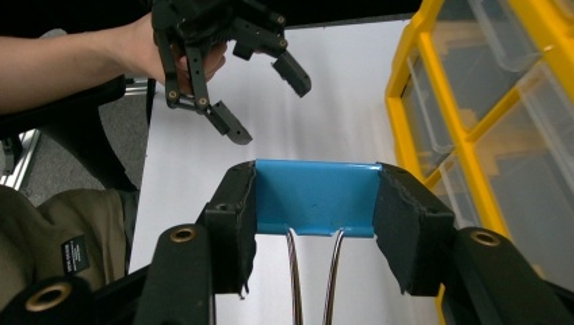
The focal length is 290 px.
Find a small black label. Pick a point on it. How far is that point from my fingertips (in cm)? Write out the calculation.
Where the fingertips would meet: at (310, 185), depth: about 11.2 cm
Small black label: at (75, 252), depth: about 36.8 cm
Ahead = object depth - fingertip depth = 36.8 - 11.2 = 25.6 cm
Right of the fingertips: about -27.6 cm
Down from the fingertips: about 10.4 cm
Total distance = sqrt(ahead^2 + right^2 + down^2) = sqrt(25.6^2 + (-27.6)^2 + 10.4^2) = 39.1 cm
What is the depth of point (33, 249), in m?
0.36
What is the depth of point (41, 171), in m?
1.07
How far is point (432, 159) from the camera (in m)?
0.29
